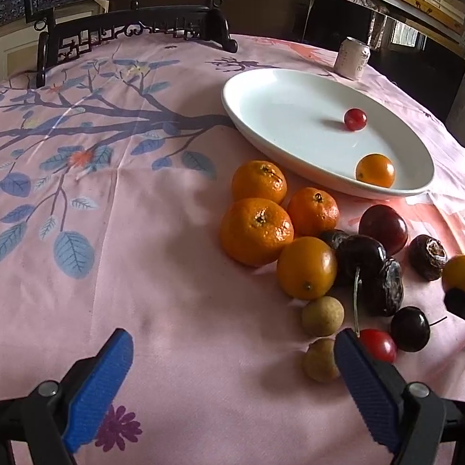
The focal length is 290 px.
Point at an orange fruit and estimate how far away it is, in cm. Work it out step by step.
Location: (256, 229)
Edge pixels: (231, 257), (277, 205)
Apparent span = √((277 − 231)² + (257 − 205)²) = 69 px
Actual span ≈ 4.3 cm
Depth = focal length × actual span / apparent span = 290 × 4.3 / 69 = 18.1 cm
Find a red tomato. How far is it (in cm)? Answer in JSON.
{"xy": [380, 345], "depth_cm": 13.6}
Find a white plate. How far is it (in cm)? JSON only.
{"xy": [290, 114], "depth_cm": 31.0}
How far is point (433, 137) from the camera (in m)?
0.382
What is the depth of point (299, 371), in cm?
14.7
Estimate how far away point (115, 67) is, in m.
0.363
